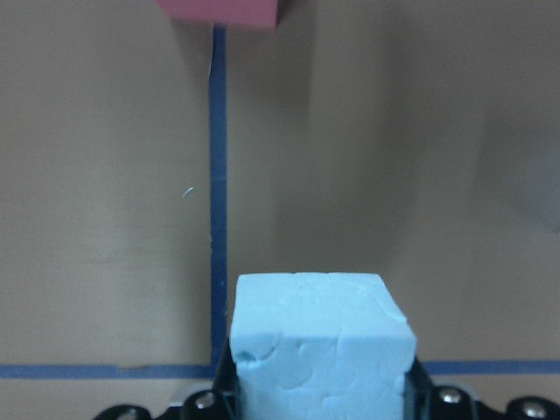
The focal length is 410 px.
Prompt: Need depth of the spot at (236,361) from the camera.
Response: 126 millimeters

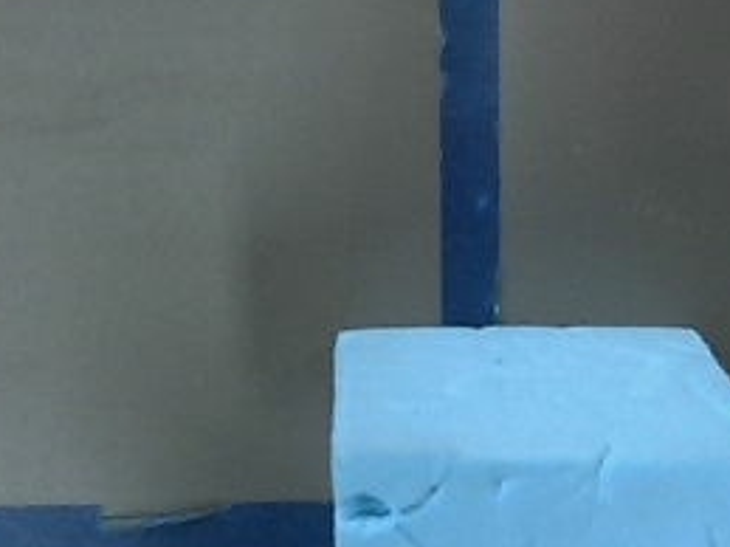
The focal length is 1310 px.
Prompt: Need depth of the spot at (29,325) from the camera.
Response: 224 millimeters

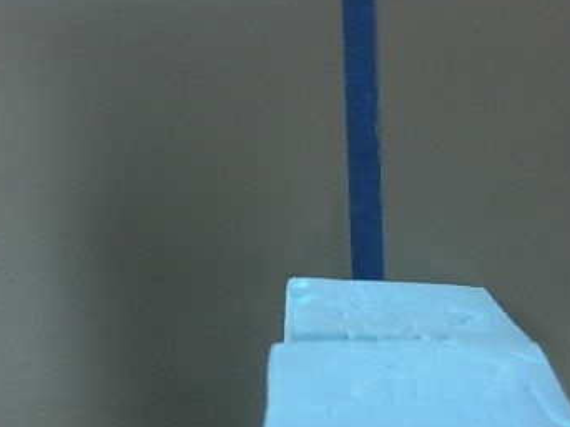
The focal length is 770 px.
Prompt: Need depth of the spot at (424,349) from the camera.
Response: 162 millimeters

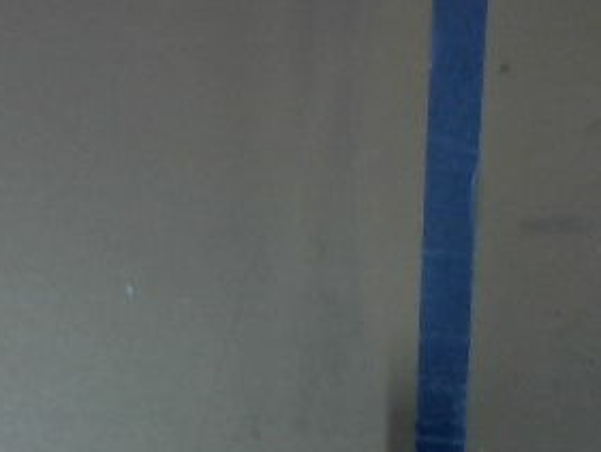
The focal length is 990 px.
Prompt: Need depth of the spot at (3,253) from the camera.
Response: 195 millimeters

